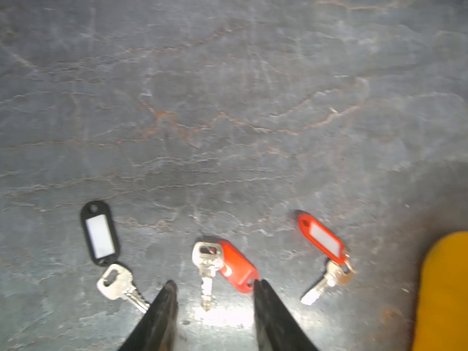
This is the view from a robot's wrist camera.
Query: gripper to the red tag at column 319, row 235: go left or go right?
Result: right
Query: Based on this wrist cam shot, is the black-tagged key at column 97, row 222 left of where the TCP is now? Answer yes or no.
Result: yes
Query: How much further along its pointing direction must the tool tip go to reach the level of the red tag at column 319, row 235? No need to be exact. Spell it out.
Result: sixty-two millimetres
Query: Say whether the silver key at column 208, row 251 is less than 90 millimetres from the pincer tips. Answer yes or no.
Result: yes
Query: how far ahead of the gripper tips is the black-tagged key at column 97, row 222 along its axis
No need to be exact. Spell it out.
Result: sixty millimetres
